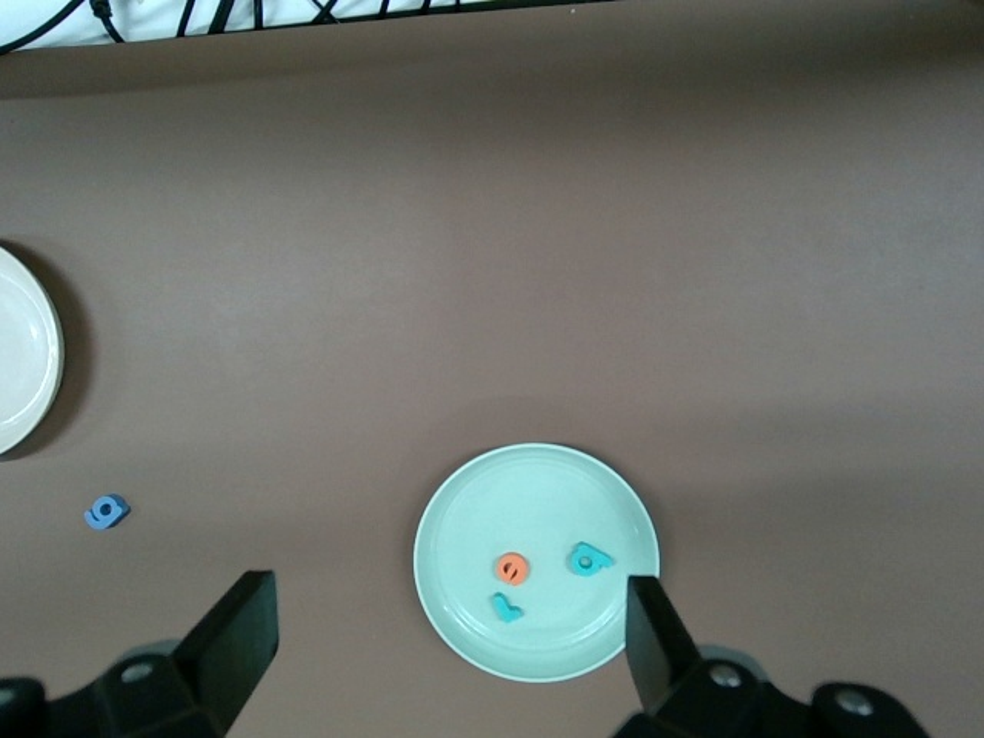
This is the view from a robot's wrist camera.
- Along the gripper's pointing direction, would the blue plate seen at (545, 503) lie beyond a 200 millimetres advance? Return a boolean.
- True
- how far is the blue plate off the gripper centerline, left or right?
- Right 55 millimetres.
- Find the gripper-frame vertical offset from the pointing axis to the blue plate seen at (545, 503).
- Down 88 millimetres.
